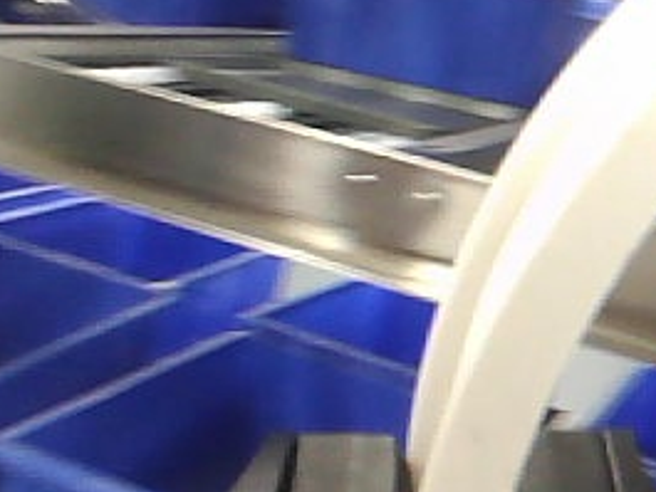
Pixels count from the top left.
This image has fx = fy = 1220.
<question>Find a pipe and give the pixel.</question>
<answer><652, 95></answer>
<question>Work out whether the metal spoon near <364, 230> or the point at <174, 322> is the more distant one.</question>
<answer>not found</answer>
